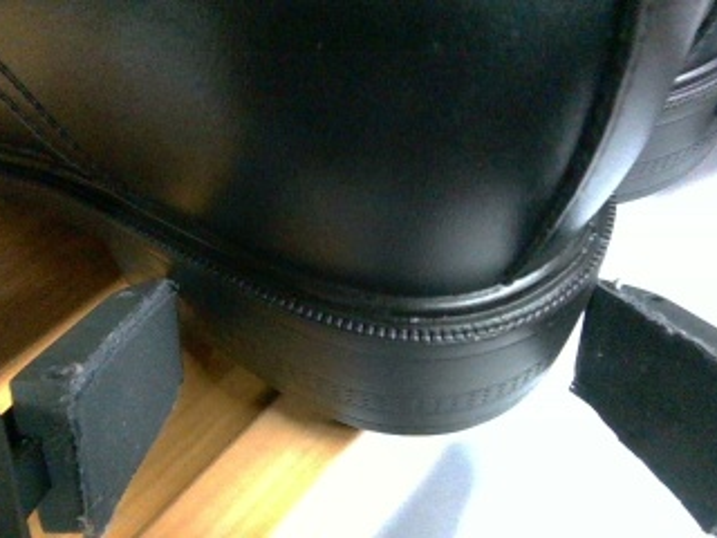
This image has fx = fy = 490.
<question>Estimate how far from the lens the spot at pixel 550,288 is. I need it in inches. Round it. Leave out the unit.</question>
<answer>3</answer>
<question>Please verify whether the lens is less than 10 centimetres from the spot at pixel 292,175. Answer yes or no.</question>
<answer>Yes</answer>
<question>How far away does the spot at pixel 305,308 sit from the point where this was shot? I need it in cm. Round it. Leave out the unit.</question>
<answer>7</answer>
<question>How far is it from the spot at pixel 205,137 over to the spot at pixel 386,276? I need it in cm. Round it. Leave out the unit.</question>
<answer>3</answer>
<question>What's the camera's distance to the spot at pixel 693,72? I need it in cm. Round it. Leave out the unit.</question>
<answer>14</answer>
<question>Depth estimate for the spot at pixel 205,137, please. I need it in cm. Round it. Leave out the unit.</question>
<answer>6</answer>
